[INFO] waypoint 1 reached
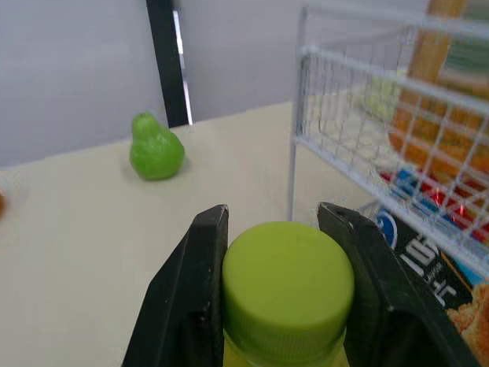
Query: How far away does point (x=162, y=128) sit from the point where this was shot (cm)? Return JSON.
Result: {"answer_cm": 41.5}
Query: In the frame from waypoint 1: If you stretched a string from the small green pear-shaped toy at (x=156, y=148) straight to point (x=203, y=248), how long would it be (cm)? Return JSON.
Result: {"answer_cm": 34.9}
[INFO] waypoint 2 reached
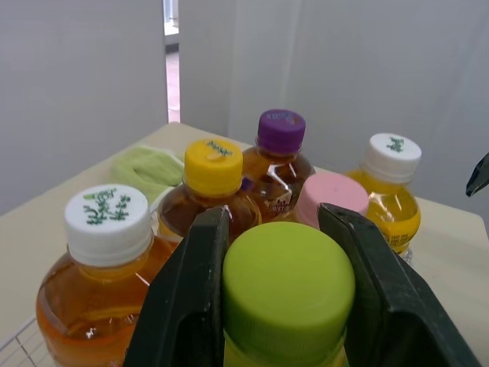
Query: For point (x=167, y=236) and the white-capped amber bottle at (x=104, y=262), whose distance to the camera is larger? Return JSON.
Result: {"answer": "point (x=167, y=236)"}
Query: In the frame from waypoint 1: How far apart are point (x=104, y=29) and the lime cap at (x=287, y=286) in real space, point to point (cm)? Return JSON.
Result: {"answer_cm": 63.1}
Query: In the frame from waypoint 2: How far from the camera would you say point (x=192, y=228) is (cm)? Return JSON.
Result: {"answer_cm": 7.7}
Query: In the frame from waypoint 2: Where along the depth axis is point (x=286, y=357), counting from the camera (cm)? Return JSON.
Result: {"answer_cm": 6.4}
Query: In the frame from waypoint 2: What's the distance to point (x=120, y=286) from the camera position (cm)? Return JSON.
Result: {"answer_cm": 12.2}
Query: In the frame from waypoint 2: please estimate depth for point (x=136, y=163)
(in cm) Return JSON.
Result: {"answer_cm": 59.6}
